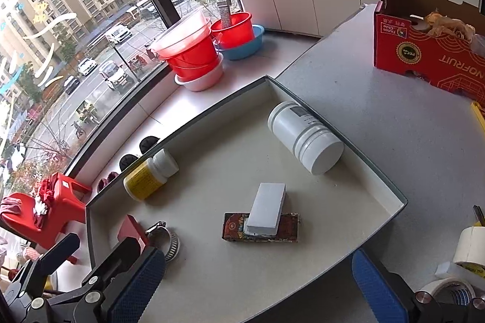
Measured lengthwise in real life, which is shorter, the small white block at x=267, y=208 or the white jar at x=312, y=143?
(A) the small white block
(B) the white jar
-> A
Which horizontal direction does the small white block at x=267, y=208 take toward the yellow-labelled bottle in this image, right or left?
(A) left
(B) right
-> A
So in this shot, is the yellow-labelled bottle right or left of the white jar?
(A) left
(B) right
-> A
